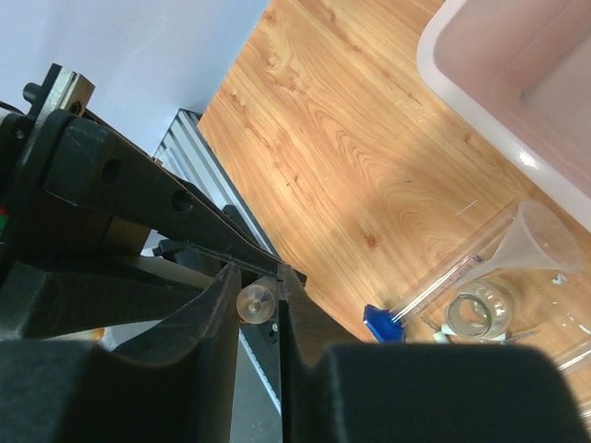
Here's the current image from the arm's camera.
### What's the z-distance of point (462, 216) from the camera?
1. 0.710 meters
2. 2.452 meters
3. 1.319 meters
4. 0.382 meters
4.

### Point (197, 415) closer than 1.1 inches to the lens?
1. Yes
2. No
2.

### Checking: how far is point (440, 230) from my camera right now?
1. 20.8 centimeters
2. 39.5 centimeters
2.

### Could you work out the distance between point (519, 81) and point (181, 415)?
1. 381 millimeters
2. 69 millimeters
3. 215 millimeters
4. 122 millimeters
1.

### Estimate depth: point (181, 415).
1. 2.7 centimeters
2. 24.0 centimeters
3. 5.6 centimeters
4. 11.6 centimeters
3.

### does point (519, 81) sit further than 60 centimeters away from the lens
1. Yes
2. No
2.

